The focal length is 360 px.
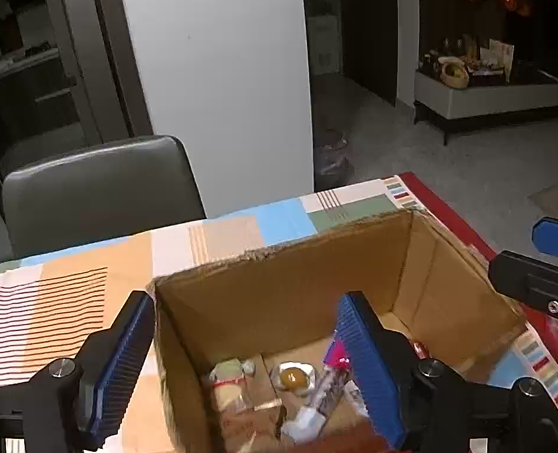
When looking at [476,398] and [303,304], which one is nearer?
[476,398]

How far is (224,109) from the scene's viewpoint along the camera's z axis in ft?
4.040

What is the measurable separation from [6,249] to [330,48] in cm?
309.5

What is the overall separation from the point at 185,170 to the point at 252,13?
0.770 metres

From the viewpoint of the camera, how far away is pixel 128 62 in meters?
1.023

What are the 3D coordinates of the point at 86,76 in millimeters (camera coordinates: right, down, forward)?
(-745, -585, 1185)

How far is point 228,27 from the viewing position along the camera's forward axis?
105.2cm

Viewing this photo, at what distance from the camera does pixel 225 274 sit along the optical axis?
0.269m

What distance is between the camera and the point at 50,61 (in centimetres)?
242.5

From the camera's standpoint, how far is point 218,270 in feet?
0.873

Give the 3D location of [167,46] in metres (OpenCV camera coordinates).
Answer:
(-0.354, -0.584, 1.031)

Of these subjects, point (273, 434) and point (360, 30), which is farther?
point (360, 30)

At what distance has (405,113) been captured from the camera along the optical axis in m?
2.504

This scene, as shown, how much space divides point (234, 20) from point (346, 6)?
2.286m

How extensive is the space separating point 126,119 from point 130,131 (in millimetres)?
46

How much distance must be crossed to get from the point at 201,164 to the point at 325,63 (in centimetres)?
241.4

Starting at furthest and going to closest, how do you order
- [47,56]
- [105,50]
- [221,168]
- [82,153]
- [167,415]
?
[47,56], [221,168], [105,50], [82,153], [167,415]

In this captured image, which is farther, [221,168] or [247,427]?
[221,168]

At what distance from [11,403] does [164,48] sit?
1193mm

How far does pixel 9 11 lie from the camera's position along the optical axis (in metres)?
2.254

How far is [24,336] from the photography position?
1.250ft

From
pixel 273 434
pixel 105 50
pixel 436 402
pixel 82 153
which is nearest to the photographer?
pixel 436 402

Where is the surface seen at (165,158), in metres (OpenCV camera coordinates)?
(-0.184, -0.110, 0.565)
